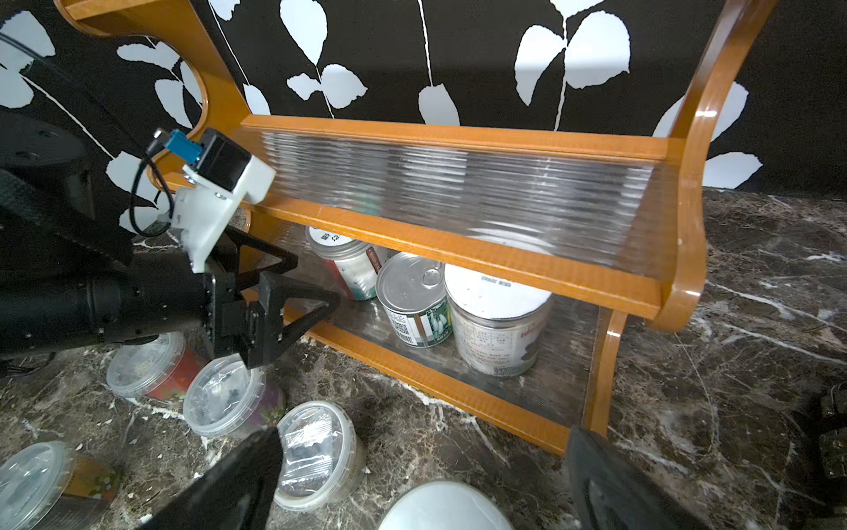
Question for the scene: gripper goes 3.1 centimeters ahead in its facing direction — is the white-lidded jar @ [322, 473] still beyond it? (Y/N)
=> Y
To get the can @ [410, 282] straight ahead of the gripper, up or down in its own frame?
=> down
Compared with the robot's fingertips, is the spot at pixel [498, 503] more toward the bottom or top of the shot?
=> bottom
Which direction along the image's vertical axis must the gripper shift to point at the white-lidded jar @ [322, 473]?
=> down
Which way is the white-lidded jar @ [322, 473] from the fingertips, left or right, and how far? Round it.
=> 7 centimeters to the left
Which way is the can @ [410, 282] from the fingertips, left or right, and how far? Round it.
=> 1 centimeter to the left
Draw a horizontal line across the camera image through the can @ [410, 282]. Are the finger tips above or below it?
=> below
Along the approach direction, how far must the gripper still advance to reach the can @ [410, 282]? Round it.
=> 19 centimeters
